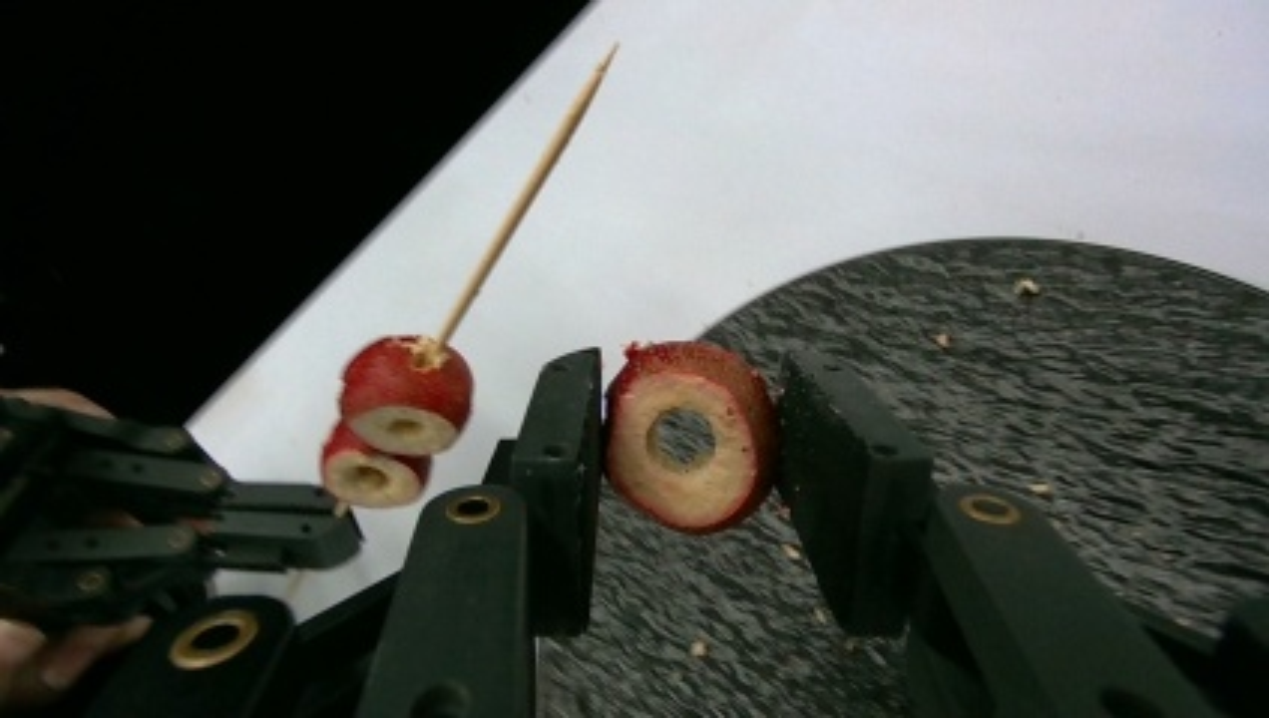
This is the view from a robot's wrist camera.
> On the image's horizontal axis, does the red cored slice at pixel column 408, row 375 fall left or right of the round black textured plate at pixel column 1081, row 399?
left
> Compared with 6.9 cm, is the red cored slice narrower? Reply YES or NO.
YES
